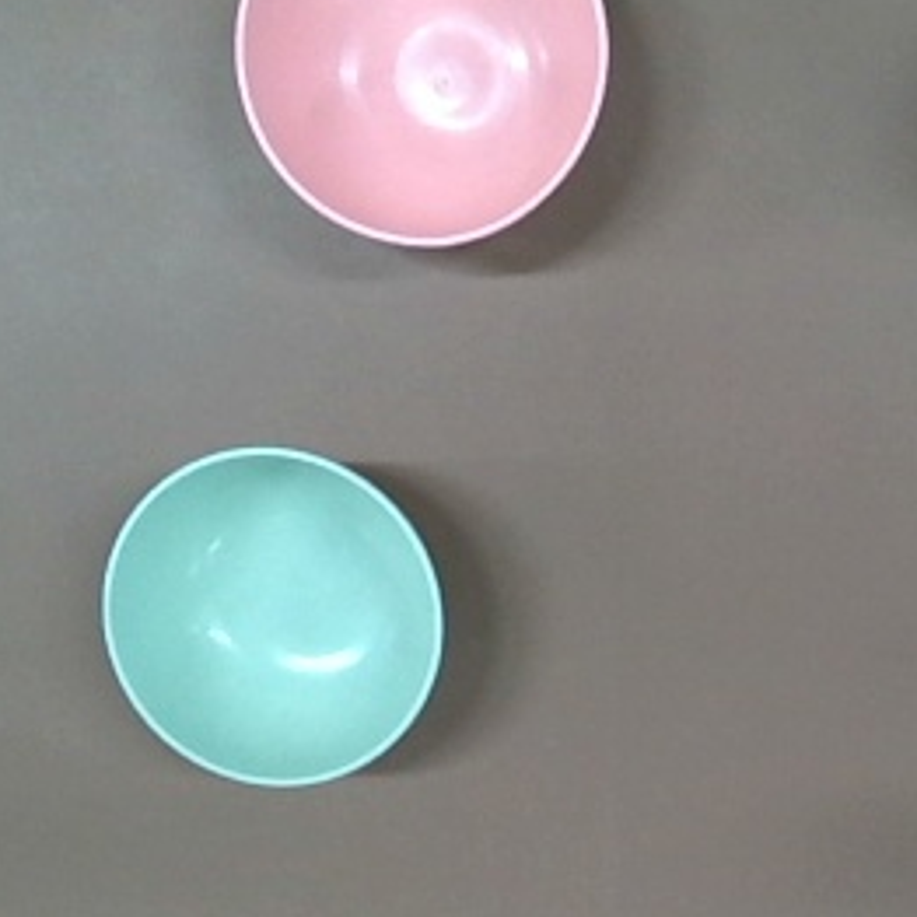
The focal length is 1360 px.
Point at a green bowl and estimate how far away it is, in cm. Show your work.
Position in the image: (274, 621)
Opposite edges: (103, 617), (442, 617)
Span in the image = 442 - 103 = 339 px
Actual span: about 13.8 cm
Depth = focal length * actual span / span in the image = 1360 * 13.8 / 339 = 55.4 cm
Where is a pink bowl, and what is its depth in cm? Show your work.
Position in the image: (425, 43)
Opposite edges: (236, 50), (607, 50)
Span in the image = 607 - 236 = 371 px
Actual span: about 13.7 cm
Depth = focal length * actual span / span in the image = 1360 * 13.7 / 371 = 50.2 cm
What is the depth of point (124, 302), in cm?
56.6
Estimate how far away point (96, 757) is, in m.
0.604
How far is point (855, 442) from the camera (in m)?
0.554
